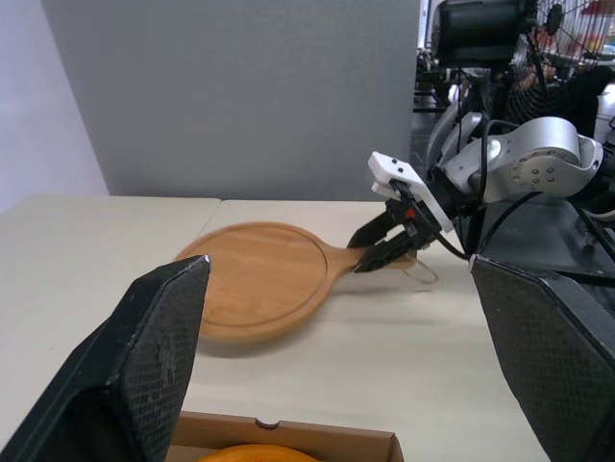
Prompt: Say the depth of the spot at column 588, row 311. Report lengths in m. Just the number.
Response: 0.066

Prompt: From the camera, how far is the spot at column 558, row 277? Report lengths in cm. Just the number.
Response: 7.5

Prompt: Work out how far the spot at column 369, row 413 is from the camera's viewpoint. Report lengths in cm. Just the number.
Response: 31.3

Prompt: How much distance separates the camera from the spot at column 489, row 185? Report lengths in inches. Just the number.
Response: 14.3

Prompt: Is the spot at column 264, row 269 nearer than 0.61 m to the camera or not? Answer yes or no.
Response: yes

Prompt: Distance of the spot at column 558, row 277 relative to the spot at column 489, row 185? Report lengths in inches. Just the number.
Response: 12.6

